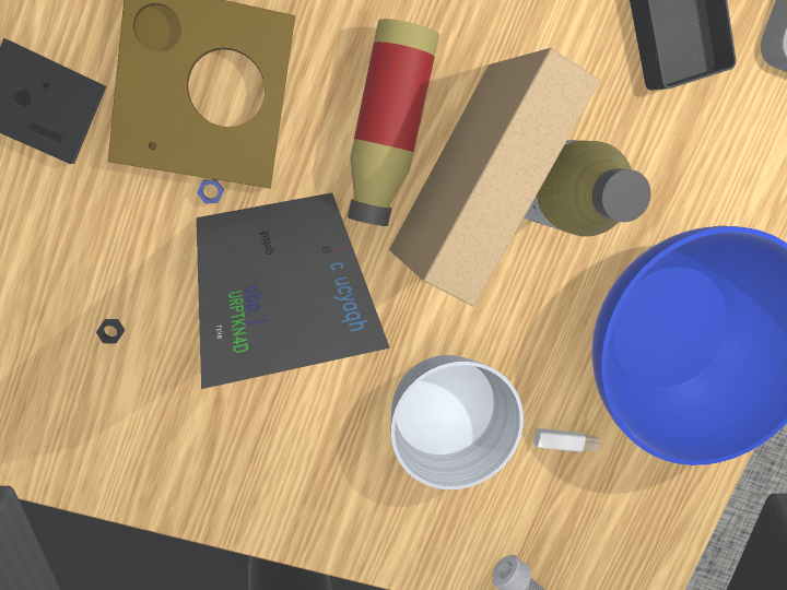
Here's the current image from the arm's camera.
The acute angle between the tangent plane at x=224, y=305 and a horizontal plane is 68°.
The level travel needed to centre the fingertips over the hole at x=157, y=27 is 5.8 inches.
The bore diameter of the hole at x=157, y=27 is 1.2 inches.
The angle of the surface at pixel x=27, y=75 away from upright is 90°.
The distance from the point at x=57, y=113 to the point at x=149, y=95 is 2.4 inches.
